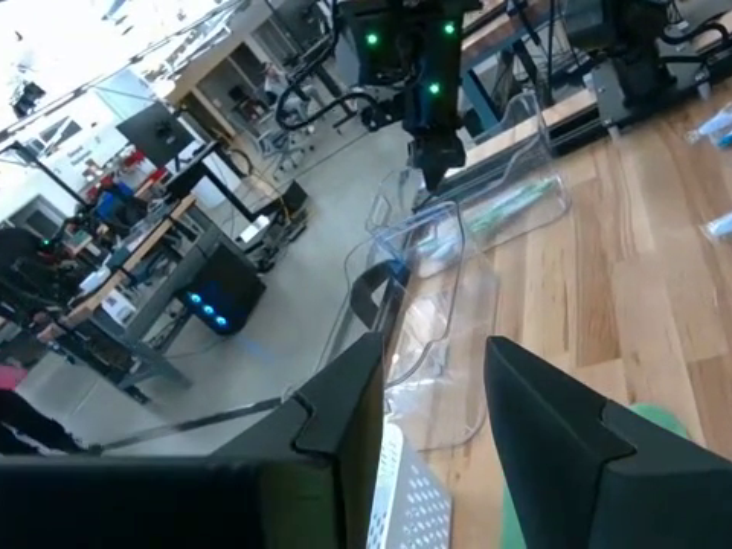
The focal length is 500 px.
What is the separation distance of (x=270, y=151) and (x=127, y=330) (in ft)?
8.085

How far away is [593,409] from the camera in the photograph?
0.069m

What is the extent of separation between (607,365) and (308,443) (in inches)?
17.68

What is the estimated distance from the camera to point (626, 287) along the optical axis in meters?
0.498

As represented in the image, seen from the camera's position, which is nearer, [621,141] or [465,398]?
[465,398]

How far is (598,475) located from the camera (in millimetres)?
60

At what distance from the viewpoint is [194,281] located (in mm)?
4109

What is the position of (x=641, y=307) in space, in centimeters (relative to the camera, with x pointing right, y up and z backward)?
(27.0, -3.2, -46.6)

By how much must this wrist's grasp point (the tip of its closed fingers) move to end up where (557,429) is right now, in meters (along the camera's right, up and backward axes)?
(0.011, -0.002, 0.038)

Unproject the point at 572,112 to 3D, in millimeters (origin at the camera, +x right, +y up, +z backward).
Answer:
(369, 290, -860)

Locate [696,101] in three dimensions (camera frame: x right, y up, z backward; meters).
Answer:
(0.465, 0.244, -0.664)

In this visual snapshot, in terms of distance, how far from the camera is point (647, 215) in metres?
0.558

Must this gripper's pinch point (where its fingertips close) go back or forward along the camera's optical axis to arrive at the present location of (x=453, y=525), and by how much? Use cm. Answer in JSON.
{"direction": "forward", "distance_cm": 31.5}

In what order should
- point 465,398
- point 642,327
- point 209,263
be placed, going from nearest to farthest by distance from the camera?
point 642,327, point 465,398, point 209,263

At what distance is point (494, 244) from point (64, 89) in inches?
211.99

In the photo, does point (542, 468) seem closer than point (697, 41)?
Yes

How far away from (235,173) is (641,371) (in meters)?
4.983

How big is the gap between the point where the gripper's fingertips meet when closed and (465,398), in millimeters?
449

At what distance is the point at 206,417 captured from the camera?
323.0cm

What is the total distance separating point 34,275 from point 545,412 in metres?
4.388

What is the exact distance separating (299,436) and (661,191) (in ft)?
2.096

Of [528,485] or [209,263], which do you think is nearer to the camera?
[528,485]

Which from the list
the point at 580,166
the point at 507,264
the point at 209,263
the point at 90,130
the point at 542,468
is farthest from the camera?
the point at 90,130

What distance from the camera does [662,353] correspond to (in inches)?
16.32

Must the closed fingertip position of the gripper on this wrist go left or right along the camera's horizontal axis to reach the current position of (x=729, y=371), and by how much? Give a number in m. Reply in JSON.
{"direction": "right", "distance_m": 0.267}

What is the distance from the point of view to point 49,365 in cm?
435.8

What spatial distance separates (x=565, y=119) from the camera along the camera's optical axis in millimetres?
830
